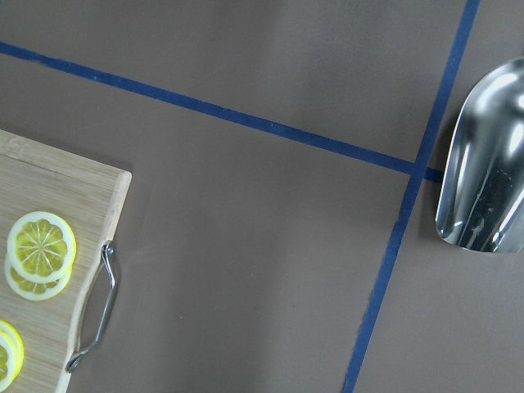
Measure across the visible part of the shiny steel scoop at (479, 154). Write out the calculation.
Physical size ≈ 12.6 cm
Edges: (479, 81), (479, 250)
Apparent size = 250 - 81 = 169 px
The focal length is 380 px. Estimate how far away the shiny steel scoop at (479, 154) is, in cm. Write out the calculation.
Depth = focal length × physical size / apparent size = 380 × 12.6 / 169 = 28.3 cm
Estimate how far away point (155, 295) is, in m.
0.325
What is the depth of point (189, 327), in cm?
32.3
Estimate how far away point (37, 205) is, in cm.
31.5
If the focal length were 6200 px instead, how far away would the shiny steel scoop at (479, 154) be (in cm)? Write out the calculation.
Depth = focal length × physical size / apparent size = 6200 × 12.6 / 169 = 462.2 cm
